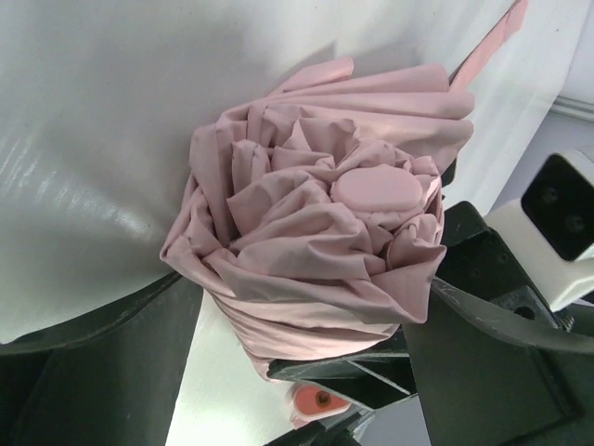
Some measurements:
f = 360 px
Query: From the camera's point of view, which is nearer: point <500, 249> or point <187, 16>? Reply in plain English.
Result: In this photo, of point <500, 249> and point <187, 16>, the one closer to the camera is point <187, 16>.
Query: please estimate depth for point <213, 49>
Give it in millimeters. Reply in plain English.
Result: From the viewpoint of this photo, point <213, 49> is 111 millimetres away.
Query: Say the depth of point <117, 294>. Give it in millimeters. Reply in plain English.
Result: By my estimate, point <117, 294> is 125 millimetres from the camera.
